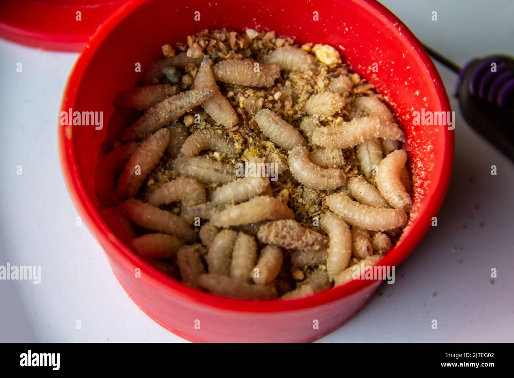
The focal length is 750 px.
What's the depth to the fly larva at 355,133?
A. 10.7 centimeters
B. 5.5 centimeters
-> A.
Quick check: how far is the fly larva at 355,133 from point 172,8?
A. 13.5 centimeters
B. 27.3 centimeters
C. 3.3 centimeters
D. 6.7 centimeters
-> C.
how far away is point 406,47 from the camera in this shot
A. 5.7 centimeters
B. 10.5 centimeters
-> B.
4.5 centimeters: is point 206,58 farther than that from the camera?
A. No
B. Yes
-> B.
